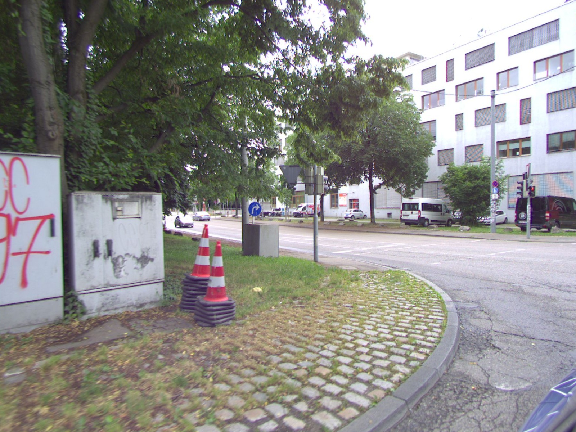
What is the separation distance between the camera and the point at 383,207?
178 ft

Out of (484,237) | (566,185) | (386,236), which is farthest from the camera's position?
(566,185)

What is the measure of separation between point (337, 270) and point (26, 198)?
6899mm

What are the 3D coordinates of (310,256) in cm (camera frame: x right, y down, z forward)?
(78, 133, 1217)

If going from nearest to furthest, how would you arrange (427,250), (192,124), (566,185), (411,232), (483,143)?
(192,124), (427,250), (411,232), (566,185), (483,143)

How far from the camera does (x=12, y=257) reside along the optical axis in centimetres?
393

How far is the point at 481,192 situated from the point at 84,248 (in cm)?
3009

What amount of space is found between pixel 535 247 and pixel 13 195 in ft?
57.6

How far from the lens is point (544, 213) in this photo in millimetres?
22571

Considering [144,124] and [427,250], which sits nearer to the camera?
[144,124]

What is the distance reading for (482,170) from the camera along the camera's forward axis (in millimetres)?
28751

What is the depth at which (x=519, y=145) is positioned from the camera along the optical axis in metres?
39.0

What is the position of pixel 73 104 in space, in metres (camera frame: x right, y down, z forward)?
(-2.92, -1.46, 4.77)

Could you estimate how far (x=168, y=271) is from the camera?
26.7 ft

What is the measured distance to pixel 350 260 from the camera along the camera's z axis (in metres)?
12.6

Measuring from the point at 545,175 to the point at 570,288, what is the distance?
36073 mm

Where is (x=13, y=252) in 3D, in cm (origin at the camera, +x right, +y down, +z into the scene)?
(-308, 39, 391)

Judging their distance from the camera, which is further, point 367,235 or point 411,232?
point 411,232

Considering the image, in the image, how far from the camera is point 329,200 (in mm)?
64568

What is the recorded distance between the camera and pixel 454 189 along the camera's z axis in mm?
28898

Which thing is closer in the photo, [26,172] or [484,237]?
[26,172]

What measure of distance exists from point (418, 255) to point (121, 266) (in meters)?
11.9

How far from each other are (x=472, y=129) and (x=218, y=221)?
34055 mm
